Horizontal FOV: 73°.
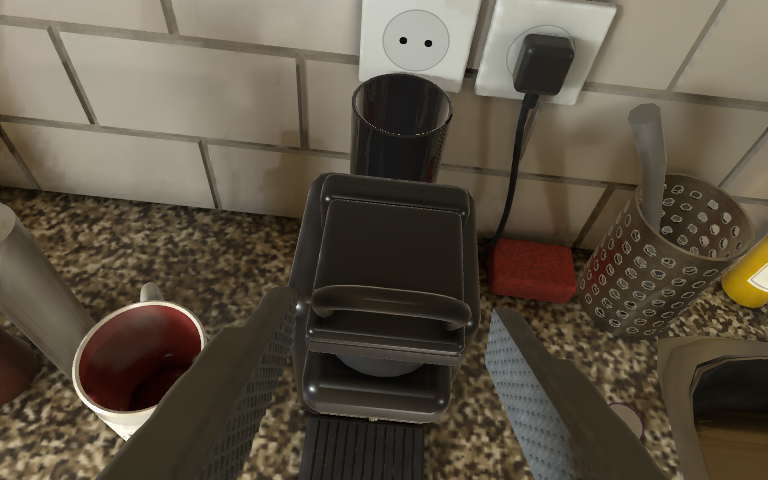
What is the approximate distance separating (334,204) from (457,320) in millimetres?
110

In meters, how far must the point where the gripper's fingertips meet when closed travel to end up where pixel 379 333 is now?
0.036

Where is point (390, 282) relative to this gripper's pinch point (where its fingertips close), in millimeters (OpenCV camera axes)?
(0, -13, 52)

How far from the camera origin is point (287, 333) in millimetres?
187

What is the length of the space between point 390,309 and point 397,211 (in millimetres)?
97

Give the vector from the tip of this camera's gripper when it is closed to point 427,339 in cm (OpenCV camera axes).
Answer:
(1.7, 1.2, 3.5)

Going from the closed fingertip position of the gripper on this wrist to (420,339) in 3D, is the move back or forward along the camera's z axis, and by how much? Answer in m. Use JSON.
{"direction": "forward", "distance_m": 0.035}

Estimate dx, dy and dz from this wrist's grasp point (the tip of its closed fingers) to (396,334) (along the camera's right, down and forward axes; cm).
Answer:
(0.2, 1.0, 3.5)

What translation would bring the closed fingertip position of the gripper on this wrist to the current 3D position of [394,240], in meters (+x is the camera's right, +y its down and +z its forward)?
(0.002, -0.034, 0.069)

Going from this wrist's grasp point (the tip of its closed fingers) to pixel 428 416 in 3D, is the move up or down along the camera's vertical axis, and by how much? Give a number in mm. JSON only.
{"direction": "down", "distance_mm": 62}

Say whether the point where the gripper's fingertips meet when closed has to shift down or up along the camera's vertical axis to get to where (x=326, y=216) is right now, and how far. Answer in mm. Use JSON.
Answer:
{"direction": "up", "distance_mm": 48}

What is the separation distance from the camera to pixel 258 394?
144 mm

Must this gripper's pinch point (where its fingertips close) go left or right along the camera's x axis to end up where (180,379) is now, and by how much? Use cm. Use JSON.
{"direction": "left", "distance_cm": 5.2}

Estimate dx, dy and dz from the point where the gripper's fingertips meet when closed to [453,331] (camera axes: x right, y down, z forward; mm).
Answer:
(29, 9, 38)

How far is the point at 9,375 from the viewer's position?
421 mm

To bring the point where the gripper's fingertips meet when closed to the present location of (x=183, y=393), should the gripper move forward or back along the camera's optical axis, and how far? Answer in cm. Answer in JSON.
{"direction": "back", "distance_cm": 8.8}

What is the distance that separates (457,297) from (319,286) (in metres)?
0.068

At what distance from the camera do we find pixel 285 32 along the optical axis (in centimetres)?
40.0

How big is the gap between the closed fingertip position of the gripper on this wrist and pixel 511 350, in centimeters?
5.2

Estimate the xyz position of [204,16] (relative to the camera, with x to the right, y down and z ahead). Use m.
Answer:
(-0.138, -0.171, 0.395)
